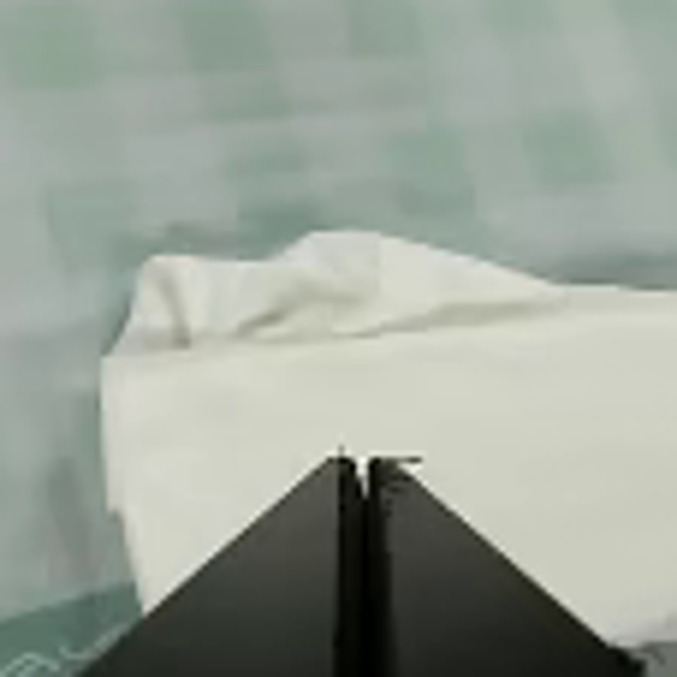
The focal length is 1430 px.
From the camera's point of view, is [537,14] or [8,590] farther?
[537,14]

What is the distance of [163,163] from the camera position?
58.3 centimetres

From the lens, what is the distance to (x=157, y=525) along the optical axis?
54.5 centimetres

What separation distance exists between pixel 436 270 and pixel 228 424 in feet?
0.402

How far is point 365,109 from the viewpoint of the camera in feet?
2.072

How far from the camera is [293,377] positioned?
0.584 metres

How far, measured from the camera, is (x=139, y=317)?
56.3cm

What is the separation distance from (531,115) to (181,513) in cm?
25.9

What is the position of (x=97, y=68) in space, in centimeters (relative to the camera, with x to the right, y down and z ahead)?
(-9.8, -11.0, 58.2)

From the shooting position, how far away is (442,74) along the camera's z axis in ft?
2.146

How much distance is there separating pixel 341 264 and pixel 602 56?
0.192 metres

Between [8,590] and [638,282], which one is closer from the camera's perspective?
[8,590]

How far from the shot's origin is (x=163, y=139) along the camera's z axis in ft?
1.922

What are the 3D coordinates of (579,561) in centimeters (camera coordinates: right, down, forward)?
(10.0, 9.2, 59.1)

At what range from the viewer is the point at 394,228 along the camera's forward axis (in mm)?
623

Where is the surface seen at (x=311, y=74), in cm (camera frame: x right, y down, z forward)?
(-1.2, -11.6, 62.5)

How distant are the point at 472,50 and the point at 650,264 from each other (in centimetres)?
13.3

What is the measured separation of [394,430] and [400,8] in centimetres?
20.0

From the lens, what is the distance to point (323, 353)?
0.591 meters

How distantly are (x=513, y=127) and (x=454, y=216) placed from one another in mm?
59
